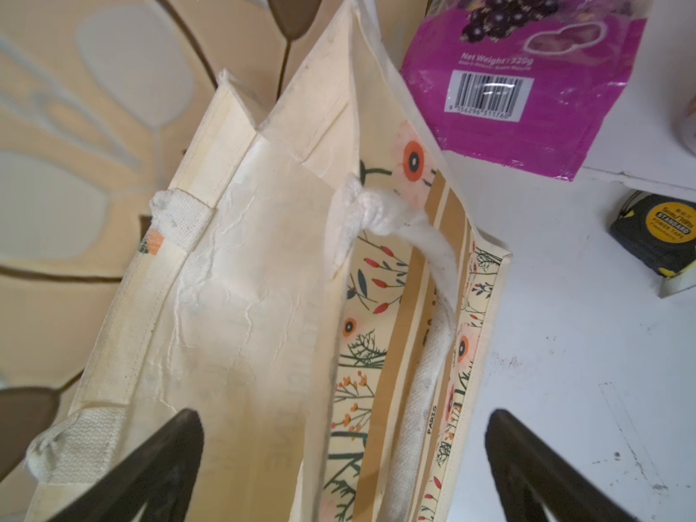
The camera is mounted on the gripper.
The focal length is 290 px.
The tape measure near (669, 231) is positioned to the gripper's right.
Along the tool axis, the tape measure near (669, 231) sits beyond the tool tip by 208 millimeters.
